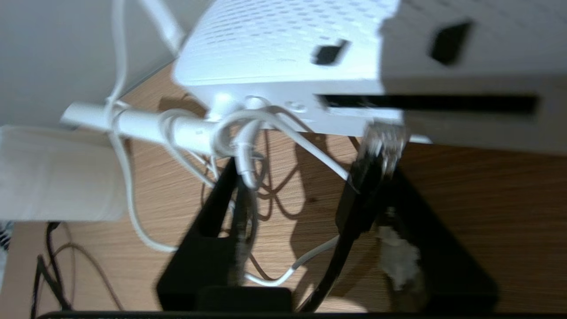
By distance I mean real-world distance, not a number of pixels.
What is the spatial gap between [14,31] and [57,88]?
0.100m

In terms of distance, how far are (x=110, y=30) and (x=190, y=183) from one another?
0.550ft

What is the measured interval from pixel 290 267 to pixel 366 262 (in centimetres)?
5.0

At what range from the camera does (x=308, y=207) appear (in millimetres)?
178

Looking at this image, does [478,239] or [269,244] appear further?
[269,244]

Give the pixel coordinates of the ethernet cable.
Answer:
(354, 208)

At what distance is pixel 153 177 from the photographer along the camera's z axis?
302mm

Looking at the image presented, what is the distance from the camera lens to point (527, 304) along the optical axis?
0.105m

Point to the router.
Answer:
(274, 48)

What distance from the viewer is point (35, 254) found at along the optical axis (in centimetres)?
47.5

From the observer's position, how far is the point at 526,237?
0.108m

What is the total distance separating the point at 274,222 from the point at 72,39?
27.2 cm

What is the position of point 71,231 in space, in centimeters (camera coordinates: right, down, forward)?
(-31.6, 10.0, 42.0)

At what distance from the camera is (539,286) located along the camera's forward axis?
10.4 centimetres

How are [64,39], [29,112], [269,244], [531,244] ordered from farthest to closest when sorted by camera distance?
[29,112], [64,39], [269,244], [531,244]

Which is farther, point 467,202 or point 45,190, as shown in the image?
point 45,190

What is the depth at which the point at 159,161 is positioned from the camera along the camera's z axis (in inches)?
11.78

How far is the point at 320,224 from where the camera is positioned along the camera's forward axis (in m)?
0.170

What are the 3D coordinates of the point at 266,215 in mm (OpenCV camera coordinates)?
(-13, 35, 195)
